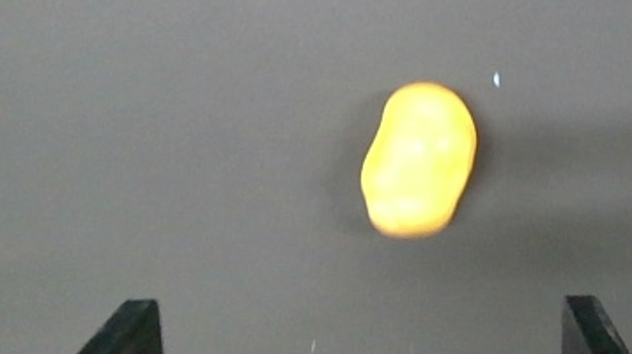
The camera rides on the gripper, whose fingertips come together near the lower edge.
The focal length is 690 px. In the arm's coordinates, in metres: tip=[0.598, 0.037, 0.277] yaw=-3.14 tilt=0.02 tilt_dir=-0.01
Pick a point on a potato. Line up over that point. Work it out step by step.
Potato: pixel (418, 158)
Going straight down, the gripper lands at: (396, 155)
Gap right in the picture ≈ 0.013 m
Gap up in the picture ≈ -0.002 m
Picture right, in the arm's axes = (cos(yaw), sin(yaw)) = (cos(-3.14), sin(-3.14)) = (-1.000, -0.002)
Picture up, in the arm's axes = (-sin(yaw), cos(yaw)) = (0.002, -1.000)
Move = gap right × picture right + gap up × picture up = 0.013 × (-1.000, -0.002) + (-0.002) × (0.002, -1.000) = (-0.013, 0.002) m
New position = tip + move = (0.598, 0.037) + (-0.013, 0.002) = (0.585, 0.039) m
Distance to move = √((-0.013)² + 0.002²) = 0.013 m
Lined up to begin with (within 0.02 m)? 0.013 < 0.02, so yes
